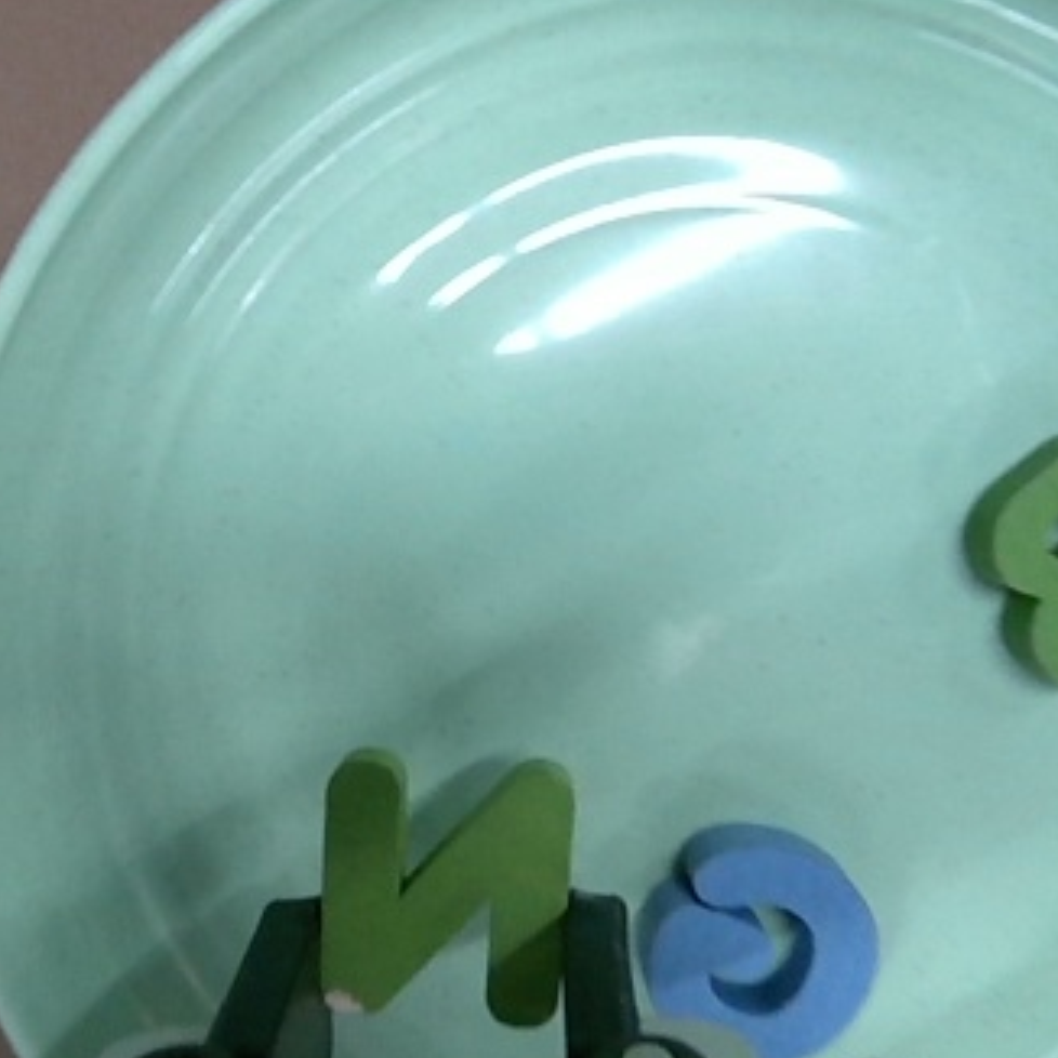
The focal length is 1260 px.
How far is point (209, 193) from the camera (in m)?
0.149
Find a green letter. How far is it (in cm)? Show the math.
Pixel: (504, 858)
Endpoints: (322, 880), (568, 894)
Size in pixels = √((568 - 322)² + (894 - 880)²) = 246 px
Physical size ≈ 3.0 cm
Depth = focal length × physical size / size in pixels = 1260 × 3.0 / 246 = 15.4 cm
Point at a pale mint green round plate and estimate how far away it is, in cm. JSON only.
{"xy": [520, 355], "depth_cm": 16.2}
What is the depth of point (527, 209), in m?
0.159
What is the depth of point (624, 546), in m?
0.166
